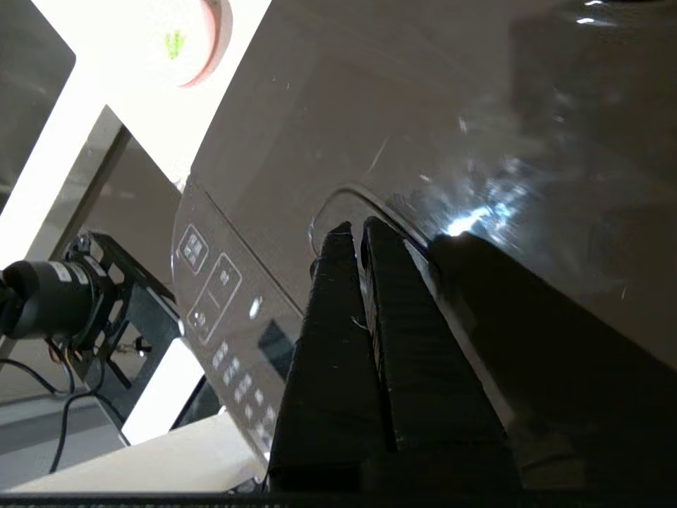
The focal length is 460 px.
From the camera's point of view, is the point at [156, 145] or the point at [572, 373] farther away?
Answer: the point at [156, 145]
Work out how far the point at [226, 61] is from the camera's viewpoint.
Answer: 0.491 meters
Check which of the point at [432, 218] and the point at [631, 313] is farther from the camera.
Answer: the point at [432, 218]
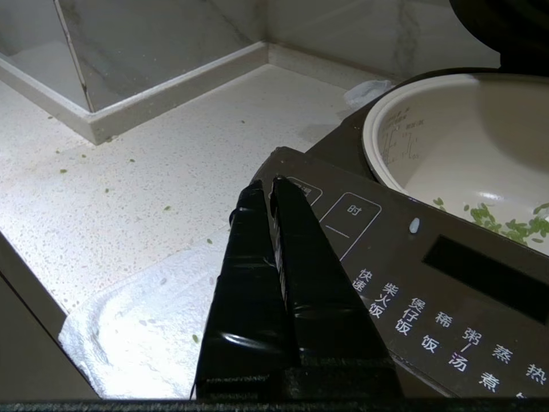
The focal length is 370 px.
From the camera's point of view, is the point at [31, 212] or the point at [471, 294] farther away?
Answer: the point at [31, 212]
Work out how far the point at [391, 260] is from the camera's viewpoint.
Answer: 0.151 meters
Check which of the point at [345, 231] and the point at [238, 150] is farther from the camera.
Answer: the point at [238, 150]
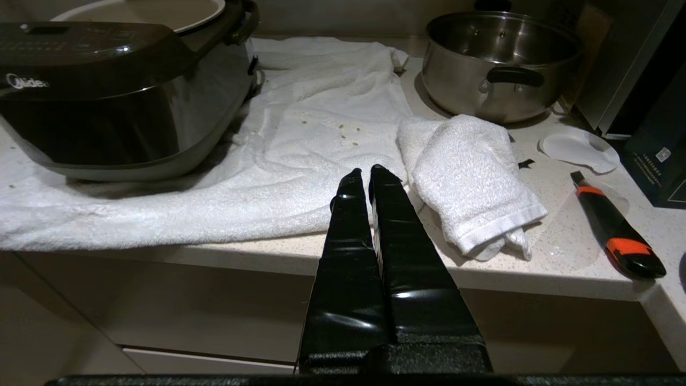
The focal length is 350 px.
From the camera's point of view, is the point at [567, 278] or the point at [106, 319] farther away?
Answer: the point at [106, 319]
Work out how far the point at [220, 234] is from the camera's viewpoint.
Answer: 0.405 meters
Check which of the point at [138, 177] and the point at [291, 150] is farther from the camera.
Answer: the point at [291, 150]
